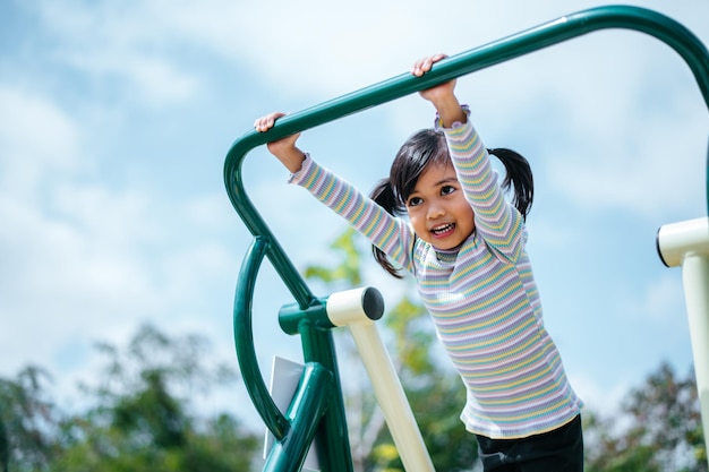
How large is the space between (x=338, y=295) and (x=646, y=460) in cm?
480

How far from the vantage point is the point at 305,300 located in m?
1.73

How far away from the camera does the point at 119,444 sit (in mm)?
7363

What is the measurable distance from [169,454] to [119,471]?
0.42 metres

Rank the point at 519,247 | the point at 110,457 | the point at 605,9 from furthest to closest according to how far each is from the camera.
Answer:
1. the point at 110,457
2. the point at 519,247
3. the point at 605,9

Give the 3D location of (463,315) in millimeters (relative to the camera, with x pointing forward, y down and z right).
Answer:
(1586, 142, 196)

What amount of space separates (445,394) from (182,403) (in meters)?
2.28

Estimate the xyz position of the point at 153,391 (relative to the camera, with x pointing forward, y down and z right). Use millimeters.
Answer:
(7496, 1312, -1700)

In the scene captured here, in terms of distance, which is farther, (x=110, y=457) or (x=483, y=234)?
(x=110, y=457)

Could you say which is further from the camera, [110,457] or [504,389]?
[110,457]

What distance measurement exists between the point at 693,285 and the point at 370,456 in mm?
5739

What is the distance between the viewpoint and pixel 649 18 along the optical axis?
1151 millimetres

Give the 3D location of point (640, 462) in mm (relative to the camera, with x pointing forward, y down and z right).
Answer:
(5867, 1499, 1893)

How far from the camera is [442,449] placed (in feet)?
22.2

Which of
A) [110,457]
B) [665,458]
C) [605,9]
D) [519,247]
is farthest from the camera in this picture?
[110,457]

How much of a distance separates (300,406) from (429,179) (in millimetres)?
481

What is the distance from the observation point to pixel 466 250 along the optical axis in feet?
5.26

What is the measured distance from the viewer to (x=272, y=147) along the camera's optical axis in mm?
1661

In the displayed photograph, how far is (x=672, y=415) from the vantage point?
5.79 meters

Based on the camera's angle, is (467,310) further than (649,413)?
No

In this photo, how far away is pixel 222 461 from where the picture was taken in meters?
7.37

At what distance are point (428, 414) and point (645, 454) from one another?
1.68 meters

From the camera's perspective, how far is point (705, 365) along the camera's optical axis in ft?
4.17
